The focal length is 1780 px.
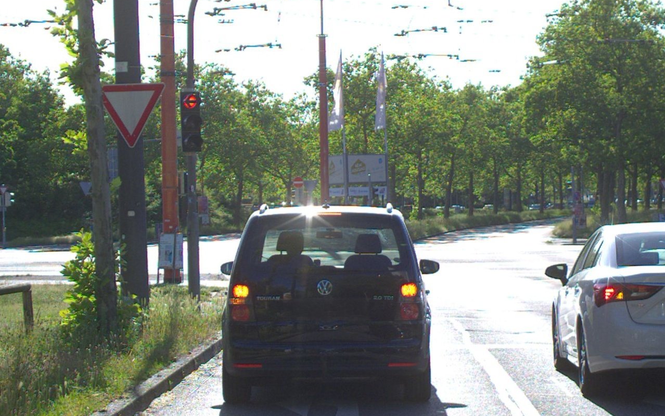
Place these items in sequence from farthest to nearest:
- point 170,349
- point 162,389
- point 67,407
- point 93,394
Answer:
1. point 170,349
2. point 162,389
3. point 93,394
4. point 67,407

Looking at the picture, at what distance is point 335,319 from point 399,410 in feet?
2.88

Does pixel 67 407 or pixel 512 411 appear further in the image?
pixel 512 411

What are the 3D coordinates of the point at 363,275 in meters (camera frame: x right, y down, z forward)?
(0.25, 0.54, 14.23)

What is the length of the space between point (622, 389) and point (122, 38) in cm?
689

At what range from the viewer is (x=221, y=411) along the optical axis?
558 inches

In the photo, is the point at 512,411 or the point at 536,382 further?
the point at 536,382

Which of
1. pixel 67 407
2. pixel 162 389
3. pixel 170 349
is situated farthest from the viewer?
pixel 170 349

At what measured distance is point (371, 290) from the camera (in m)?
14.1

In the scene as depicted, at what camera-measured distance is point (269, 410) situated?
46.9 ft

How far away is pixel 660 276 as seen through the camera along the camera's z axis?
563 inches

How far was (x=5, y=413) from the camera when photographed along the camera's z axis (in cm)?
1129

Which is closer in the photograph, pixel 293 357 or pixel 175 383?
pixel 293 357

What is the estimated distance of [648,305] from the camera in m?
14.3

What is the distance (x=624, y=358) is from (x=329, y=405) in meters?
2.42

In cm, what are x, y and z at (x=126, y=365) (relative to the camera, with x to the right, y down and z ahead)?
(-172, 131, 1488)

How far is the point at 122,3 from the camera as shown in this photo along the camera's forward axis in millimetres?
18828

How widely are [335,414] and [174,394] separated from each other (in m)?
1.63

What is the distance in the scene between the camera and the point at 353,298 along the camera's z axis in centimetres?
1390

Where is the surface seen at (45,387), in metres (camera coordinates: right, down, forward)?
(-1.88, 1.17, 11.71)

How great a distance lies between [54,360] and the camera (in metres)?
13.6

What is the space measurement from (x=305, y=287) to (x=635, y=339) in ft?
8.80

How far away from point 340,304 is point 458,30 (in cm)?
2341
